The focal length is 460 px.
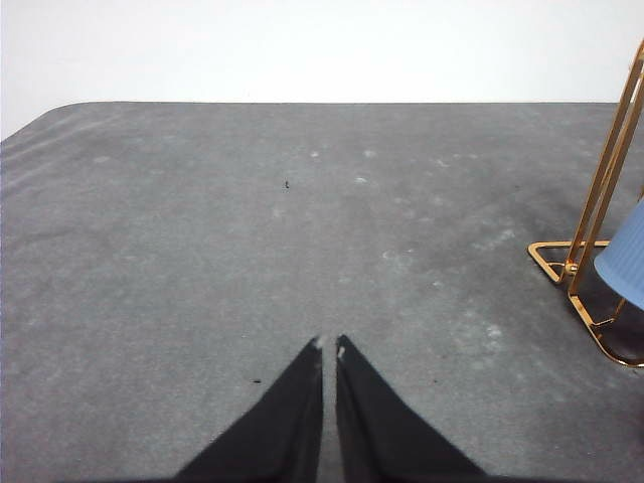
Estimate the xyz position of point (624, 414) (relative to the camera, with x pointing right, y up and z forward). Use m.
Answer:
(0.159, -0.093, 0.247)

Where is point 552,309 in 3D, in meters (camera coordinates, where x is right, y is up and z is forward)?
(0.154, -0.047, 0.317)

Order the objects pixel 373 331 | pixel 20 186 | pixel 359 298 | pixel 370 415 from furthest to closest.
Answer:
pixel 20 186 → pixel 359 298 → pixel 373 331 → pixel 370 415

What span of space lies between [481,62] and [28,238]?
623 millimetres

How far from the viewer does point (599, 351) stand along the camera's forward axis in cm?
28.5

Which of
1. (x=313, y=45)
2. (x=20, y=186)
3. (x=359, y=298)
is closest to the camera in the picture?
(x=359, y=298)

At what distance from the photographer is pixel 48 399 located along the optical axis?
0.827ft

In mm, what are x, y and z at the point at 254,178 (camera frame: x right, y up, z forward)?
(-81, 68, 487)

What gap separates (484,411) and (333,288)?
13.1cm

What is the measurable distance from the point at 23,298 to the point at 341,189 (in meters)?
0.285

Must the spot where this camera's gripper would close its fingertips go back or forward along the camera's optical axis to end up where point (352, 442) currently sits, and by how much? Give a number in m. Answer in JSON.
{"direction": "back", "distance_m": 0.032}

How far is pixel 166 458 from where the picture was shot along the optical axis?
0.736 feet

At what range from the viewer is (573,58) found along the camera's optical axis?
68.4cm

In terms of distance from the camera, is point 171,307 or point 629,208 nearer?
point 171,307

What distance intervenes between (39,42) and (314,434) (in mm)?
762

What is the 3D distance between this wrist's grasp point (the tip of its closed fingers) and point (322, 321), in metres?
0.183

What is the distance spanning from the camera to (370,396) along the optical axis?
0.290 feet

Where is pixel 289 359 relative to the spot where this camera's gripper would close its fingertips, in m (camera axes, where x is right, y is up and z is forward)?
(-0.025, -0.042, 0.154)

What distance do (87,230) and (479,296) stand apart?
32.8 cm

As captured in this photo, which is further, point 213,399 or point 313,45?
point 313,45

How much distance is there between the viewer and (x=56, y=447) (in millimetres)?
228

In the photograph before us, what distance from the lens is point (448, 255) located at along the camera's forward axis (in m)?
0.370

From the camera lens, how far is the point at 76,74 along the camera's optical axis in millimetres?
680

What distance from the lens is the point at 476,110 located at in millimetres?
688

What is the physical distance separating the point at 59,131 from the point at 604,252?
63.0 centimetres

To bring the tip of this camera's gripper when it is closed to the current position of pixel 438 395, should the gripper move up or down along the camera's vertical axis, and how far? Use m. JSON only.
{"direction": "down", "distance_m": 0.056}

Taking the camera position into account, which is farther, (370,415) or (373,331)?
(373,331)
